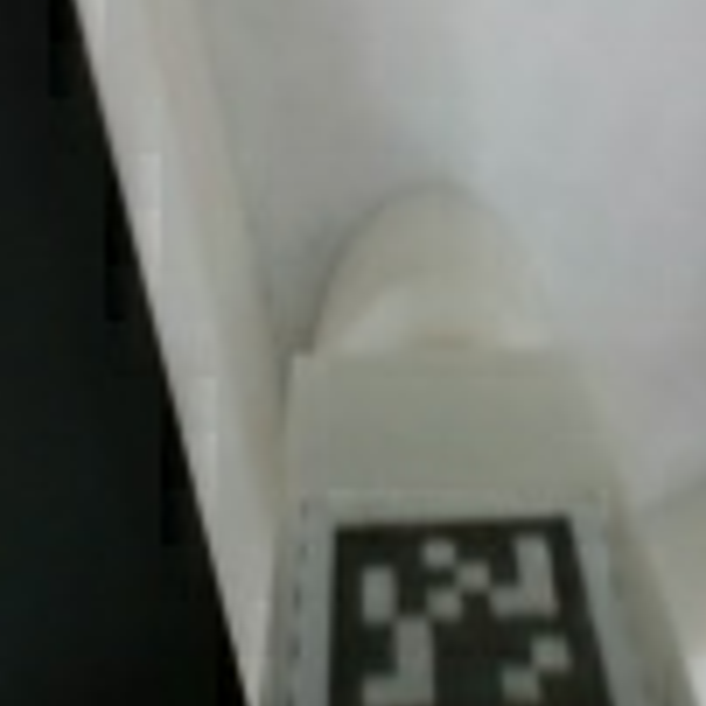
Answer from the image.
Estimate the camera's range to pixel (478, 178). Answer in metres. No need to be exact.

Approx. 0.15 metres

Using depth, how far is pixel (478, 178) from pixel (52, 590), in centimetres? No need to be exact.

Approx. 7 centimetres

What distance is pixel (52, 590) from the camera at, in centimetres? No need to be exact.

Approx. 16 centimetres

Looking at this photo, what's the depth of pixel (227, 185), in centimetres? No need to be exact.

Approx. 15 centimetres

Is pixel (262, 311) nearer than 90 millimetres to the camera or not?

No

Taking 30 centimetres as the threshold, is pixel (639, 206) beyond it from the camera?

No

